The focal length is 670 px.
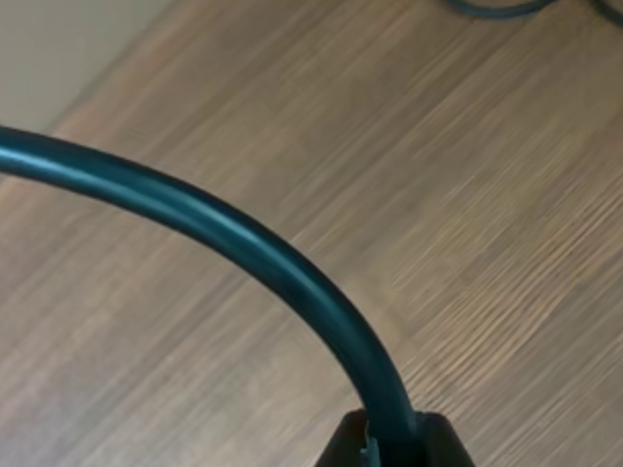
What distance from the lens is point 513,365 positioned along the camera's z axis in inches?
12.97

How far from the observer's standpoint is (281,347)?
0.394m

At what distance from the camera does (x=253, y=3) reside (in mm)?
508

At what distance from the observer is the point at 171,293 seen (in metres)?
0.444

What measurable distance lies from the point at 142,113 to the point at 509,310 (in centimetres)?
31.7

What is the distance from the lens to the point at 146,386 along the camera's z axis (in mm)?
427

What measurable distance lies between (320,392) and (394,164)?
140 mm

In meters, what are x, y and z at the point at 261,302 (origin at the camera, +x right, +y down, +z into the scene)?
(-0.028, 0.041, 0.411)

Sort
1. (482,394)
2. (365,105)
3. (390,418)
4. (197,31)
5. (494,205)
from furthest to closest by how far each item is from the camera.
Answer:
(197,31) > (365,105) > (494,205) > (482,394) > (390,418)

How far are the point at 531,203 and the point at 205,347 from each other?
0.212 metres

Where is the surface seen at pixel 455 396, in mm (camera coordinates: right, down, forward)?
(75, 83, 338)

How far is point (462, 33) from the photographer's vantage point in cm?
41.3

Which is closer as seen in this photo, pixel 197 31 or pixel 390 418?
pixel 390 418

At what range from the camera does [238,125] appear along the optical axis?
1.540ft

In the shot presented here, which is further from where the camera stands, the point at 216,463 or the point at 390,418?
the point at 216,463

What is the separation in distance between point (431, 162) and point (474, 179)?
1.17 inches

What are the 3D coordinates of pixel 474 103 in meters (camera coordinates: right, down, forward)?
(0.099, -0.079, 0.391)

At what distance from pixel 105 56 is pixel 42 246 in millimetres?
157

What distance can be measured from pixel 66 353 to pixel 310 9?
0.289 m

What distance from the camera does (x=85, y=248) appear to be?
492mm

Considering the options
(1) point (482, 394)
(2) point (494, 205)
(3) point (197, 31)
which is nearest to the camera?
(1) point (482, 394)

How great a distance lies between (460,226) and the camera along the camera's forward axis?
0.369m

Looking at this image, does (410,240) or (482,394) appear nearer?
(482,394)
